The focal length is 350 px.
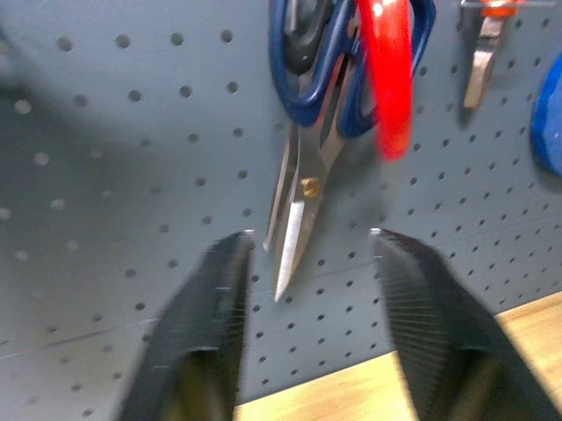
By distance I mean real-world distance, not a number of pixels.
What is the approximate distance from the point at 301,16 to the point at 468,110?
0.479ft

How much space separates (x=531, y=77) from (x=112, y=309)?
332 millimetres

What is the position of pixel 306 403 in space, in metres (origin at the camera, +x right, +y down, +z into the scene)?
(0.020, 0.151, 0.271)

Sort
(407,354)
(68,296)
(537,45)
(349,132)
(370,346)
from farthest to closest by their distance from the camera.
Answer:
1. (370,346)
2. (537,45)
3. (68,296)
4. (349,132)
5. (407,354)

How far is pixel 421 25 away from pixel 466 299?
0.509 ft

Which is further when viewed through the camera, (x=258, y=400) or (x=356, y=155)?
(x=258, y=400)

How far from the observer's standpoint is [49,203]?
0.597 feet

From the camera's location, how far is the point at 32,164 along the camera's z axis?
0.566ft

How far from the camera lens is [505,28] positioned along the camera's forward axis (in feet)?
0.747

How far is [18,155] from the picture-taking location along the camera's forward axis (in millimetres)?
169

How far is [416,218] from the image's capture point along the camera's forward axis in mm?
264

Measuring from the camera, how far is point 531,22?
23.2 centimetres

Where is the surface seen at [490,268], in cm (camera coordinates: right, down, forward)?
(19.4, 5.2, 31.7)

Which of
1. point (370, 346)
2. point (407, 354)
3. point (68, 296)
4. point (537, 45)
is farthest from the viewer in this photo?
point (370, 346)

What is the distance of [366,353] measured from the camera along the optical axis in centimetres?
30.5

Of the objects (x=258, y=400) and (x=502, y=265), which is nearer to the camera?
(x=258, y=400)

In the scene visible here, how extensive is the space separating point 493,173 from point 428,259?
9.31 inches

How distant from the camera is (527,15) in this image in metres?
0.229

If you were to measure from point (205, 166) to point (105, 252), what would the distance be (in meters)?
0.078

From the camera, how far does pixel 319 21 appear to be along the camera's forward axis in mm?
161

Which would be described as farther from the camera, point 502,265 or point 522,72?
point 502,265

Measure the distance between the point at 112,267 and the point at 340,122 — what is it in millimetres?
156

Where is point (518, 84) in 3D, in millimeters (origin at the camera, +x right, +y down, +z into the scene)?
(173, -93, 248)
